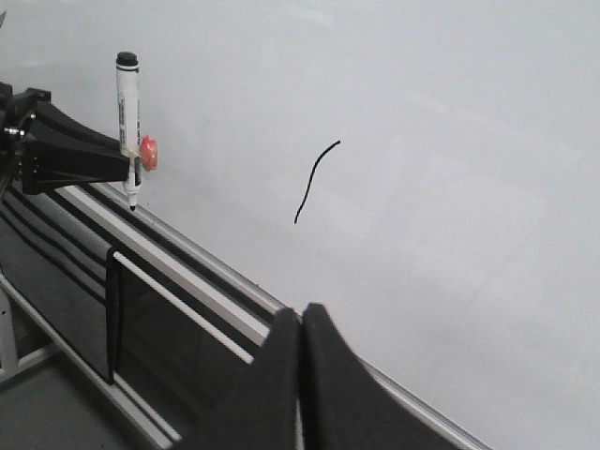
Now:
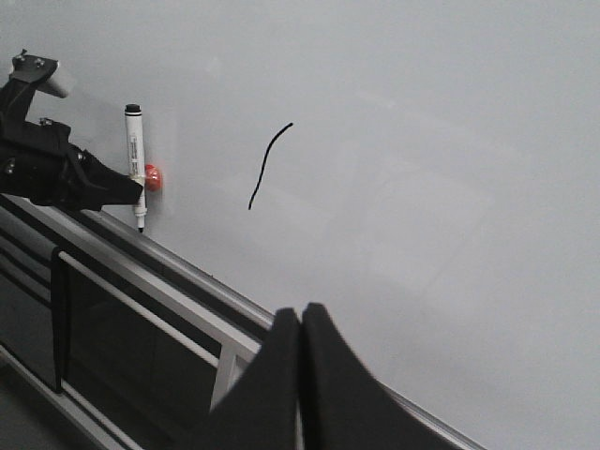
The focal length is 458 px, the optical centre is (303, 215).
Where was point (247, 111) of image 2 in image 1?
[290, 124]
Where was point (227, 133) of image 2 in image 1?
[271, 146]
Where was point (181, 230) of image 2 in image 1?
[226, 237]
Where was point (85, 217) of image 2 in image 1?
[135, 218]
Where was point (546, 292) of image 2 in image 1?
out of view
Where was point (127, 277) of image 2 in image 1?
[175, 280]
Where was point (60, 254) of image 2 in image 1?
[115, 254]
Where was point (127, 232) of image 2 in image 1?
[178, 238]
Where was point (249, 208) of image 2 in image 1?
[295, 221]
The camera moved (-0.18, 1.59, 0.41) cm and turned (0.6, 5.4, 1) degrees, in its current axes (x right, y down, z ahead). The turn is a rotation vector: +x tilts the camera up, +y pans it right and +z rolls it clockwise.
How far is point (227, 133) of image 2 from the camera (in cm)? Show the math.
Match in image 1: (271, 146)
Lens distortion: small
Without the rotation = (271, 146) rotated by (-0.6, -5.4, -1) degrees = (226, 151)
Shift in y = 151 − 133 = 18 px
Pixels from centre = 151 − 215 = -64 px
Depth = (focal length × move down − pixels from centre × move ahead) / shift = (458 × 1.59 − (-64) × 0.41) / 18 = (728.22 − (-26.24)) / 18 = 754.46 / 18 = 41.9 cm
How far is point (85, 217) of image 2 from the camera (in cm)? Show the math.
Match in image 1: (135, 218)
Lens distortion: small
Without the rotation = (135, 218) rotated by (-0.6, -5.4, -1) degrees = (84, 226)
Shift in y = 226 − 217 = 9 px, too small to triangulate
Depth by eye ≈ 58.2 cm
